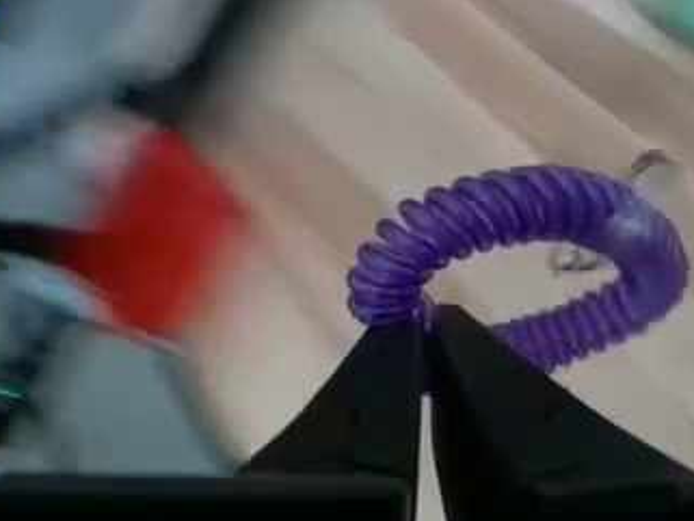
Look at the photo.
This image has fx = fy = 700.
In three-dimensional space, how far apart are the point at [236, 334] and the point at [489, 338], in millimetres? Answer: 468 millimeters.
I'm wondering how far the point at [452, 18] is from the point at [552, 260]. In millimetres, please. Answer: 165 millimeters.
what's the gap in depth from the point at [452, 18] to the point at [16, 236]
In millimetres, please. Answer: 147 millimeters.
Is the point at [349, 7] further away from the camera than the point at [552, 260]? (Y/N) Answer: Y.
Tell me how far it is between the point at [16, 236] and the point at [349, 7]. In millimetres, please. Answer: 329 millimeters.
Let me know the depth of the point at [236, 334]. In millimetres, please. Answer: 546 millimeters.
Could you estimate how far the point at [489, 338] is from the camera, in millimetres? Answer: 92 millimeters.
In this picture, how far from the camera is the point at [496, 230], in millimetres? Answer: 92 millimeters.
